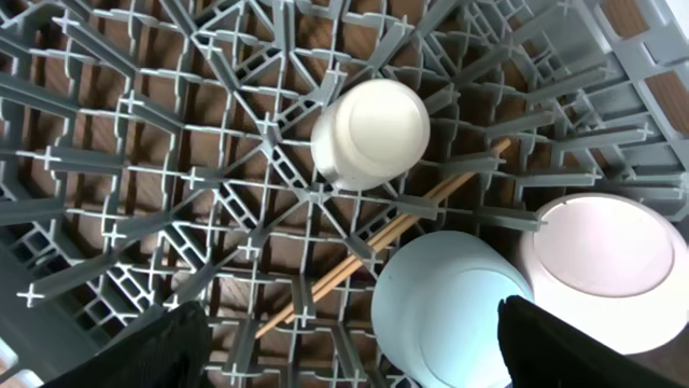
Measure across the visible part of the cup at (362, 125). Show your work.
True span ~ 5.7 cm
Opposite edges: (340, 96), (399, 175)
Span in the image = sqrt((399 - 340)**2 + (175 - 96)**2) = 99 px
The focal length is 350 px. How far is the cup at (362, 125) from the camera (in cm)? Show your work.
Depth = focal length * true span / span in the image = 350 * 5.7 / 99 = 20.2 cm
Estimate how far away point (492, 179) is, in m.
0.32
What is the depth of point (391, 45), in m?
0.25
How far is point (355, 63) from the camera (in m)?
0.29
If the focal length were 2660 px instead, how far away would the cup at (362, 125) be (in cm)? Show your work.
Depth = focal length * true span / span in the image = 2660 * 5.7 / 99 = 153.2 cm
